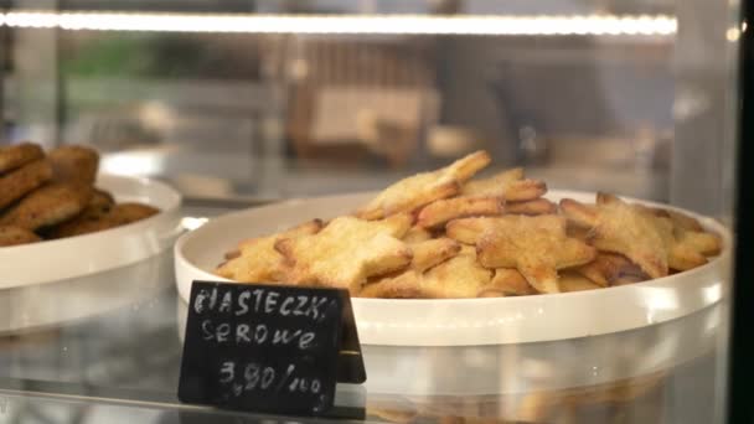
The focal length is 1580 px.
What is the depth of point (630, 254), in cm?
88.8
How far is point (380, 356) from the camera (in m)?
0.88
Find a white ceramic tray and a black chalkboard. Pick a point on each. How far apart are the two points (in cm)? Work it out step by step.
White ceramic tray: at (469, 310), depth ≈ 87.0 cm
Black chalkboard: at (268, 348), depth ≈ 82.5 cm
Offset in the image plane ≈ 10.9 cm
Depth offset = 87.0 - 82.5 = 4.5 cm
Total distance = √(offset in the image plane² + depth offset²) = √(10.9² + 4.5²) = 11.8 cm
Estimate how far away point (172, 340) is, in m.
0.92
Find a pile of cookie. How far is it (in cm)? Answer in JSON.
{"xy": [476, 241], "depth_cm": 89.1}
